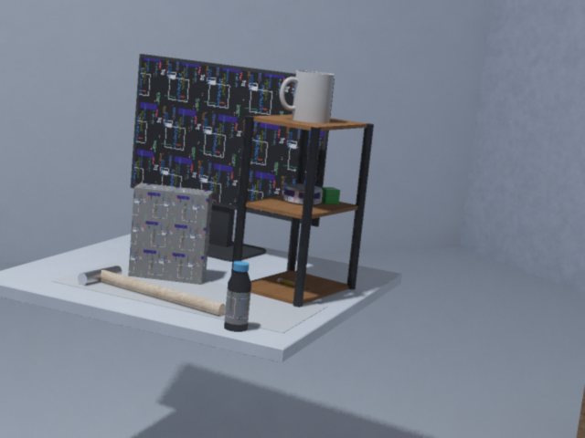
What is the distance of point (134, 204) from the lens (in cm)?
225.9

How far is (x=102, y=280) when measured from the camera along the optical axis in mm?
2211

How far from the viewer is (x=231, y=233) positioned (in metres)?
2.638

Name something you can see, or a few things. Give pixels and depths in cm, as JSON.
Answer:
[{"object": "mug", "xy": [310, 96], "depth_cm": 218.8}, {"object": "can", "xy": [297, 193], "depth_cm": 226.3}]

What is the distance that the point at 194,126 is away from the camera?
262.4 centimetres

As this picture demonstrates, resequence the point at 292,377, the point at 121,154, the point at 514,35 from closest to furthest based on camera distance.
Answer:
the point at 292,377, the point at 121,154, the point at 514,35

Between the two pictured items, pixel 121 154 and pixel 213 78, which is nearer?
pixel 213 78

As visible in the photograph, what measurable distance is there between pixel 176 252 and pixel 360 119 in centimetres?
373.2

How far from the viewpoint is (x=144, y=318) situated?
2.009 metres

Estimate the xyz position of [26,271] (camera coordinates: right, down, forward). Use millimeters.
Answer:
(-582, 115, 2254)

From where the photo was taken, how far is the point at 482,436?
11.260 ft

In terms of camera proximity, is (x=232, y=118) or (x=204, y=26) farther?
(x=204, y=26)

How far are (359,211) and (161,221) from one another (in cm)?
44.6

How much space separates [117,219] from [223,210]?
274.8 cm

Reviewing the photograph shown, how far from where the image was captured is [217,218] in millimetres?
2633

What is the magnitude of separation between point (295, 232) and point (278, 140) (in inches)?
9.32

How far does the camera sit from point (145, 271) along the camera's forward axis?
2.285m

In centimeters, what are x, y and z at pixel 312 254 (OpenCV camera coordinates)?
(11.2, 20.0, 586.5)
